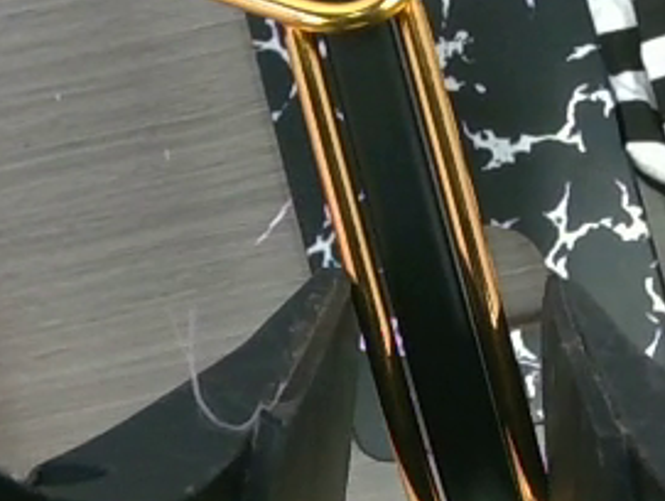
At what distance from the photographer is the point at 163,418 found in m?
0.09

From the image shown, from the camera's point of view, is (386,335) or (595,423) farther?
(386,335)

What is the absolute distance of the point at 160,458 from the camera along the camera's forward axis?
0.265ft

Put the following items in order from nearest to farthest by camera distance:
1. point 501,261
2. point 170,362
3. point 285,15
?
point 285,15 → point 501,261 → point 170,362

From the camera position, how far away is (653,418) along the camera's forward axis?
0.09 m

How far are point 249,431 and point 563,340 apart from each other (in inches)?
1.91

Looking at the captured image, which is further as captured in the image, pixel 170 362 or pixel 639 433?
pixel 170 362

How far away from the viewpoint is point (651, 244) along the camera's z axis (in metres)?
0.39

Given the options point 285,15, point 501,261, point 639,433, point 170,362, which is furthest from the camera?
point 170,362

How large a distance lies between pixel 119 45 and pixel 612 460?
1.258 ft

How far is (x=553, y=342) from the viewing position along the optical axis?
132 mm

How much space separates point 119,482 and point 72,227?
38.1 cm

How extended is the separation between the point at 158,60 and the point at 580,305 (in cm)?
33.6

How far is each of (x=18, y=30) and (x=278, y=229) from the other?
14.7 centimetres

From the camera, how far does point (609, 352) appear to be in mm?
106

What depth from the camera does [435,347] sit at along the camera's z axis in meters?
0.14

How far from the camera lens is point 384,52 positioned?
0.441 feet

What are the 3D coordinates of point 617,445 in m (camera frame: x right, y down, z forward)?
(0.025, 0.017, 0.084)

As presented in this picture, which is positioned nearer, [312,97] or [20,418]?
[312,97]

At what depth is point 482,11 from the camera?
38.9 centimetres

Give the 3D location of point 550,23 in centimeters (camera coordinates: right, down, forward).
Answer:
(9.0, -9.4, 38.5)

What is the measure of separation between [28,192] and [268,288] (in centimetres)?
11.5

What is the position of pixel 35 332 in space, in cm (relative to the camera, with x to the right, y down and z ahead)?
(-12.8, 3.5, 44.4)
